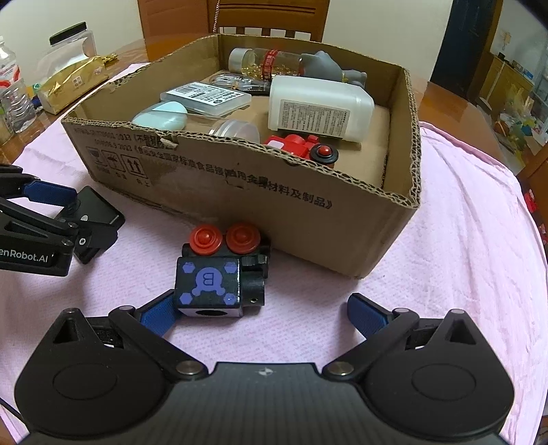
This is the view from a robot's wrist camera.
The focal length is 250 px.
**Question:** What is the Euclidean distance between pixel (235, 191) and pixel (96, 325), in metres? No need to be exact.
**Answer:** about 0.09 metres

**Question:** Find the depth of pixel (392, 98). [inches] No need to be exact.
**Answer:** about 10 inches

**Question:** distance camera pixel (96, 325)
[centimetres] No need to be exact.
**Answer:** about 7 centimetres

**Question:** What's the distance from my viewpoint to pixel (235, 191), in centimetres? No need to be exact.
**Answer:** about 13 centimetres

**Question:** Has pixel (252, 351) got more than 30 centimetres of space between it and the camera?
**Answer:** no

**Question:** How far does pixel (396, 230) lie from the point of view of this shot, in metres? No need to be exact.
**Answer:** about 0.10 metres

